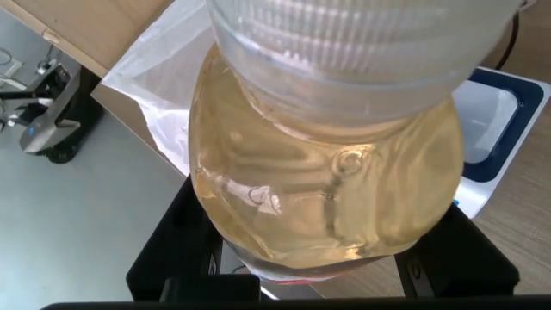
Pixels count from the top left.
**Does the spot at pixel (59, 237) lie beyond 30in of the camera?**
Yes.

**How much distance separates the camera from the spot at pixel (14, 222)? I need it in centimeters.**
Its depth is about 161cm.

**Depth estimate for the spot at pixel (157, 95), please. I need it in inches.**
Around 13in.

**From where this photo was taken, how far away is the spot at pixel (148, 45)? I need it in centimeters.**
Maybe 29cm.

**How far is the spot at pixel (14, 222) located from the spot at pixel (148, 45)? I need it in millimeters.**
Around 1981mm.

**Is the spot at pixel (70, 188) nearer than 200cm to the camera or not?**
Yes.

